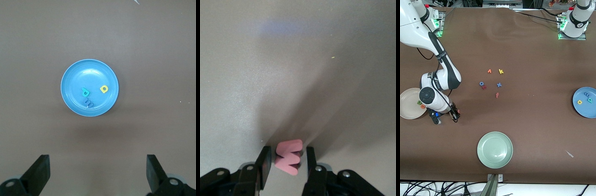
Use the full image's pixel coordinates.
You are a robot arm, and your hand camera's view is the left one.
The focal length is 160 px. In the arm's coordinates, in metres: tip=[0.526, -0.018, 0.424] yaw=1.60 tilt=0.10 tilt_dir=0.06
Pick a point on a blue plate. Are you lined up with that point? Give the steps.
Blue plate: at (76, 77)
Going straight down, the gripper lands at: (105, 91)
Gap right in the image: about -0.102 m
Gap up in the image: about 0.050 m
Image right, in the arm's axes = (cos(yaw), sin(yaw)) = (cos(1.60), sin(1.60)) = (-0.029, 1.000)
Image up, in the arm's axes = (-sin(yaw), cos(yaw)) = (-1.000, -0.029)
Move = gap right * image right + gap up * image up = -0.102 * (-0.029, 1.000) + 0.050 * (-1.000, -0.029) = (-0.047, -0.103) m
Target = tip + move = (0.526, -0.018) + (-0.047, -0.103) = (0.479, -0.121) m
Length of the move = sqrt((-0.047)^2 + (-0.103)^2) = 0.113 m
Lined up (within 0.02 m)? 0.113 >= 0.02, so no
